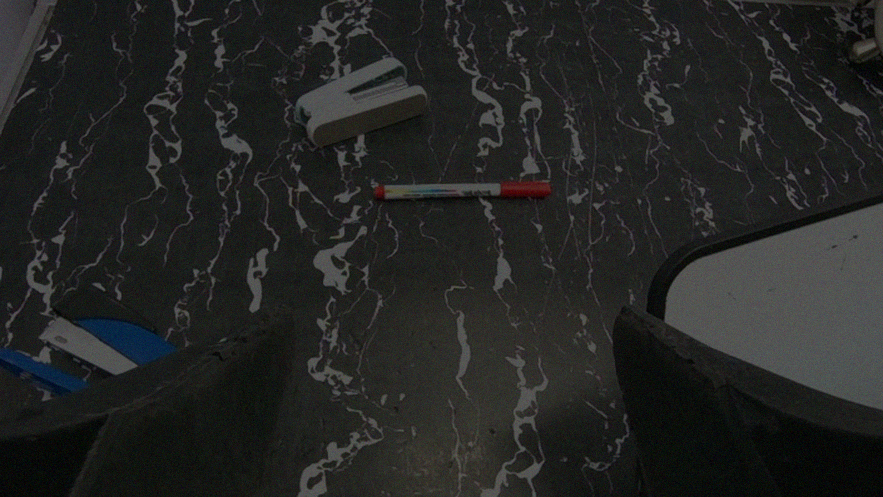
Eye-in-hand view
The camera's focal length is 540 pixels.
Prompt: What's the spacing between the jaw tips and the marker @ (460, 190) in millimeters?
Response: 292 mm

